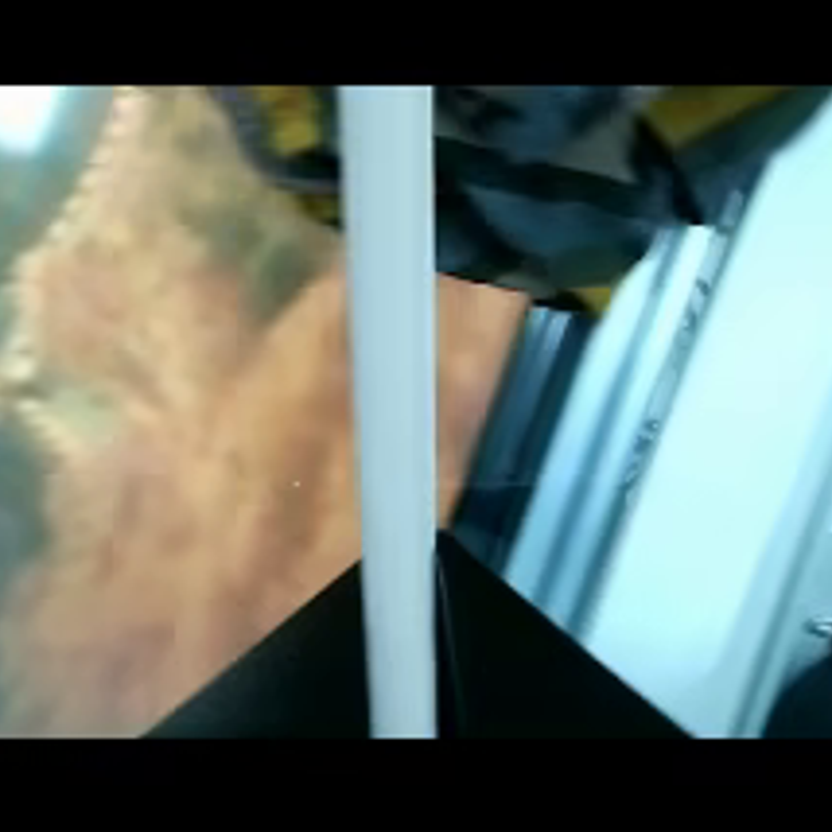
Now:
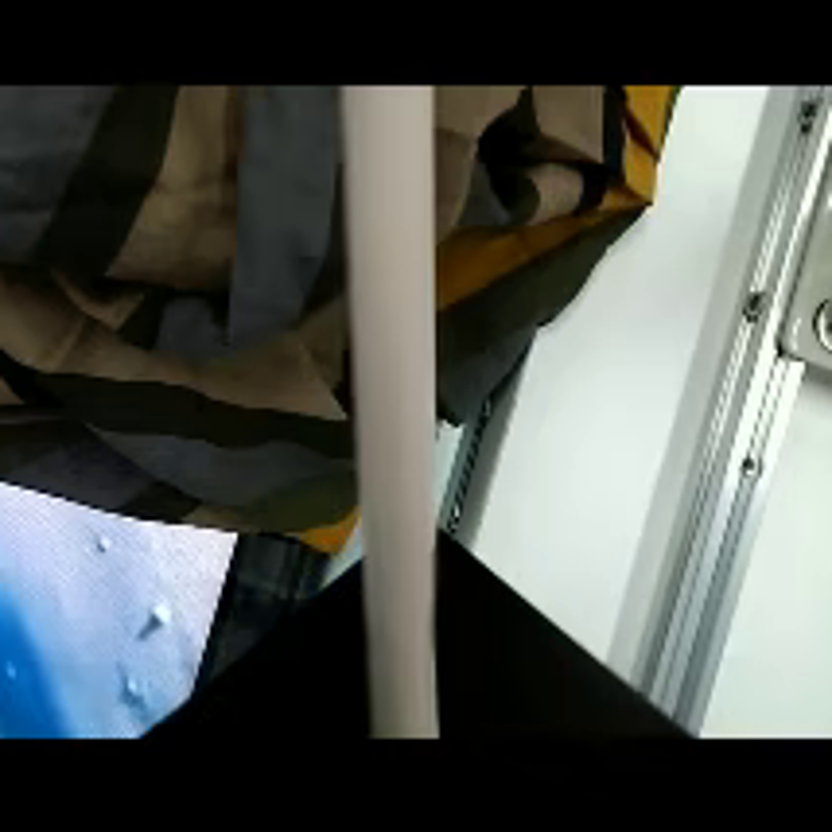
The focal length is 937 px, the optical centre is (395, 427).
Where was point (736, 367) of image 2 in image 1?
out of view
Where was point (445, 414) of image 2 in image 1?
[692, 212]
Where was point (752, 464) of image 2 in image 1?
out of view
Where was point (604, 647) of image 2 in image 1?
[822, 413]
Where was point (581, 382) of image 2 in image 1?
[805, 192]
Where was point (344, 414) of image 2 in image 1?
[623, 180]
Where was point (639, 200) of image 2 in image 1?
out of view
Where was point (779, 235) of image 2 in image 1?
out of view
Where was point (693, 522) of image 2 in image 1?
out of view
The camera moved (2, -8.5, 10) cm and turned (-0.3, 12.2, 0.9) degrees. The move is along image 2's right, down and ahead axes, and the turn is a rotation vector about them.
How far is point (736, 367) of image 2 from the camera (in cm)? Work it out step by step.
In image 1: out of view, so can't triangulate
Depth ~ 31.6 cm
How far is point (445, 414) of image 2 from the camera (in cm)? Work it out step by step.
In image 1: (692, 212)
Lens distortion: small
Corrected for the turn = (692, 212) rotated by (0.3, -12.2, -0.9) degrees = (480, 213)
Parallax in y = 213 - 414 = -201 px
Pixels from centre = 213 - 427 = -214 px
Depth = (focal length * move down - pixels from centre * move ahead) / parallax = (937 * (-8.5) - (-214) * 10) / (-201) = (-7964.5 - (-2140)) / (-201) = -5824.5 / (-201) = 29.0 cm
